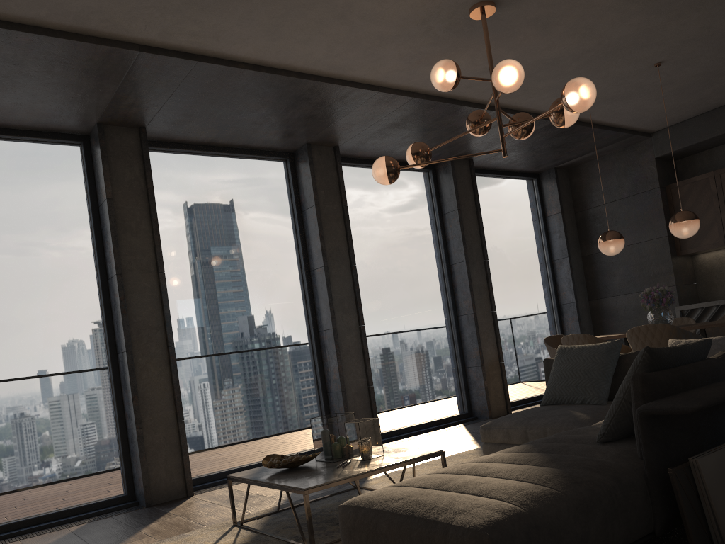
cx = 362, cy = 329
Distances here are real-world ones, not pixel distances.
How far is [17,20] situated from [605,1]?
12.2ft

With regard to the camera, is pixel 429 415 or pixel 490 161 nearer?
pixel 429 415

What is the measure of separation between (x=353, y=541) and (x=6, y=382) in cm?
337

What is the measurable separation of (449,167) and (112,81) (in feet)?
12.9

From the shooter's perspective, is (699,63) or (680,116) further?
(680,116)

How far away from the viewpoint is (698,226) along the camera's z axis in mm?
5295

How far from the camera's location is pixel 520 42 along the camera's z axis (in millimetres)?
4676

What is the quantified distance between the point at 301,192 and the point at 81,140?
201cm

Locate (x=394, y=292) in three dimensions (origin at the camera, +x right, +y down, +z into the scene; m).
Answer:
(0.35, -0.40, 6.81)

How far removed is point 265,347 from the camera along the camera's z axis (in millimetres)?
5834

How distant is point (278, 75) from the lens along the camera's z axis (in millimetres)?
4533

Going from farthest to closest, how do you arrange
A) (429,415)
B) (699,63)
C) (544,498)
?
(429,415) → (699,63) → (544,498)

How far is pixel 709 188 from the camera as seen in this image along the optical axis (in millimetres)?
7174

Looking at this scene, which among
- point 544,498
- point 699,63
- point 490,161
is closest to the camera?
point 544,498

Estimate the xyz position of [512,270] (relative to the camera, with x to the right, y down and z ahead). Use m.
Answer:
(1.91, -0.75, 7.98)

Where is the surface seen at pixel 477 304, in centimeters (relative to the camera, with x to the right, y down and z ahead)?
(132, -28, 715)

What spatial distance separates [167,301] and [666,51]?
4606 millimetres

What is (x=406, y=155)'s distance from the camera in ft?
15.0

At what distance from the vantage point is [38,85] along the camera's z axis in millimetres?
4182

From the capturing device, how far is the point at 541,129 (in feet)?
21.8

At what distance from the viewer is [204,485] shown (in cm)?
522

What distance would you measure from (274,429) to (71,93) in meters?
3.18

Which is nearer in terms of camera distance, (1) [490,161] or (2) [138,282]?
(2) [138,282]
